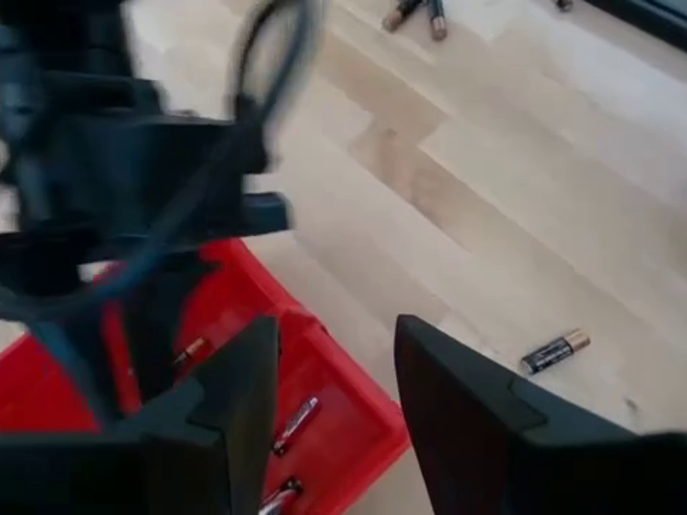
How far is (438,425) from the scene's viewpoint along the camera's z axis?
8.4 cm

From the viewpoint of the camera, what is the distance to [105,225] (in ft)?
0.529

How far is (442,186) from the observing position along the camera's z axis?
1.371 feet

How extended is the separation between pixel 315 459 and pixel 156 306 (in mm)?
203

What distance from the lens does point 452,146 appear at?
432 millimetres

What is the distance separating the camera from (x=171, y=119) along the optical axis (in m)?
0.138

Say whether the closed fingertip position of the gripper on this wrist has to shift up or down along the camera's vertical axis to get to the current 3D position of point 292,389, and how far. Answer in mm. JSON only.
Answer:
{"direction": "down", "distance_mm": 84}

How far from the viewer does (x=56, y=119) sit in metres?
0.156

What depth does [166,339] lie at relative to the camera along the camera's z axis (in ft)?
0.639

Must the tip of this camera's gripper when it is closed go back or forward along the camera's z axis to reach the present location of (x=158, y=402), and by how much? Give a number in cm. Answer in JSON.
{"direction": "back", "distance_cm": 4.8}

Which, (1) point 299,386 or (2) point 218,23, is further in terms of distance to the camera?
(2) point 218,23

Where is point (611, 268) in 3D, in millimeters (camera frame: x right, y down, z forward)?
(208, 8, 384)

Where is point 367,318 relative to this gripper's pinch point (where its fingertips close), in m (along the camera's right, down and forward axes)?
(0.018, 0.031, 0.267)

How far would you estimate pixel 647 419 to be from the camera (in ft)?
1.124

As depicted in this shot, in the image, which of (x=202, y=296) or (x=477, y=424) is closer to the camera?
(x=477, y=424)

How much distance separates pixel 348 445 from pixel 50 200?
0.265 m

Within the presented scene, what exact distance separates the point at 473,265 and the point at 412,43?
0.245 meters

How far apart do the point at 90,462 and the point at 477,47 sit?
51.6cm

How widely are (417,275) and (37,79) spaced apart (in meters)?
0.299

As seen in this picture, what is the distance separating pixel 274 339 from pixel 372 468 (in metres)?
0.186

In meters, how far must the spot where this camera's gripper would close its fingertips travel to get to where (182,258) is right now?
0.108

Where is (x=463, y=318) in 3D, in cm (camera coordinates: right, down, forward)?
(9.2, 4.7, 37.4)

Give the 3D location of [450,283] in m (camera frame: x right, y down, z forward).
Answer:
(0.085, 0.021, 0.385)

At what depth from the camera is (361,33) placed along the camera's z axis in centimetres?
49.0

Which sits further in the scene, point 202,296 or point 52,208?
point 202,296

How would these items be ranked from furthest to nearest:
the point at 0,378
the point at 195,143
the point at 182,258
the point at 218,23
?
the point at 218,23, the point at 0,378, the point at 182,258, the point at 195,143

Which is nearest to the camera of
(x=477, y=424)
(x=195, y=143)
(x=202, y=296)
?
(x=477, y=424)
